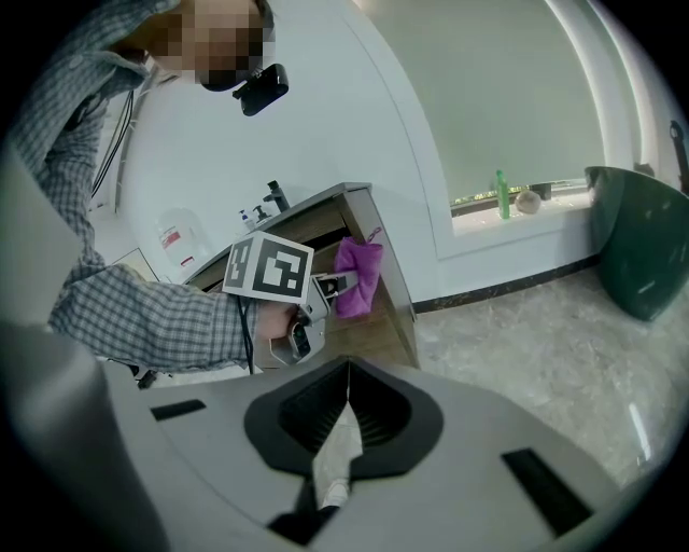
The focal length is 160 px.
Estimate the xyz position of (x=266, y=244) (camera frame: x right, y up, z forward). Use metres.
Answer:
(-0.078, 0.031, 0.148)

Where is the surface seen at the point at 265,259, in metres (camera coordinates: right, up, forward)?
(-0.078, 0.016, 0.147)

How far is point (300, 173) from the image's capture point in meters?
0.677

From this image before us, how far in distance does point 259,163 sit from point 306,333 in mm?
898

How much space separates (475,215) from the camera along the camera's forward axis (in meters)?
0.770

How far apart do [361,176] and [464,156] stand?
0.546 m

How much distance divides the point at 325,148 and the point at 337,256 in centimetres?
60.9

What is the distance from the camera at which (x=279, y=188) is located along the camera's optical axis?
2.234 ft

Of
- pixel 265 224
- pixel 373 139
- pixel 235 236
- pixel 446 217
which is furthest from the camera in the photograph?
pixel 235 236

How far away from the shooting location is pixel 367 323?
15.24 inches

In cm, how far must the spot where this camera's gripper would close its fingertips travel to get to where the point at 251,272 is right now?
10.4

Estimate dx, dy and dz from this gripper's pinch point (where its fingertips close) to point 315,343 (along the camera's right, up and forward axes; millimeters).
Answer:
(-35, -43, 110)

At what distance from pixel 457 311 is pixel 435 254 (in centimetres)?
38.3

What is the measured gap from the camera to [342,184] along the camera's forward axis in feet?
0.756

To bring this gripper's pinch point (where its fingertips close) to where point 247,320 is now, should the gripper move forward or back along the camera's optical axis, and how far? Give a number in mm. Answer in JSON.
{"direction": "forward", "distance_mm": 56}

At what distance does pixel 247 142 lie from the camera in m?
0.628

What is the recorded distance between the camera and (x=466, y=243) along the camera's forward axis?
667mm

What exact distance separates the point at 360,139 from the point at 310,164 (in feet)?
0.805

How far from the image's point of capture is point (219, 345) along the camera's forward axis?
144 mm

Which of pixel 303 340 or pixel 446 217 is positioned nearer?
pixel 303 340

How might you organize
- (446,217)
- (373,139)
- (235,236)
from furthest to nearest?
(235,236), (446,217), (373,139)

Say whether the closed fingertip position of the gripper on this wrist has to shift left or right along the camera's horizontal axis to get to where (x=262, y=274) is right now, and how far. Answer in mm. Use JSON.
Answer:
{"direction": "left", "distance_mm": 73}

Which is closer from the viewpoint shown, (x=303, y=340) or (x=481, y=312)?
(x=303, y=340)

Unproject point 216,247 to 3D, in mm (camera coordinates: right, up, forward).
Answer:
(-996, 216, 1051)

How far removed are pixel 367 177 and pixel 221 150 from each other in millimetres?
875

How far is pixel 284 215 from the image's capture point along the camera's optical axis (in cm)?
27.8

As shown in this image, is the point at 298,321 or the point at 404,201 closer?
the point at 298,321
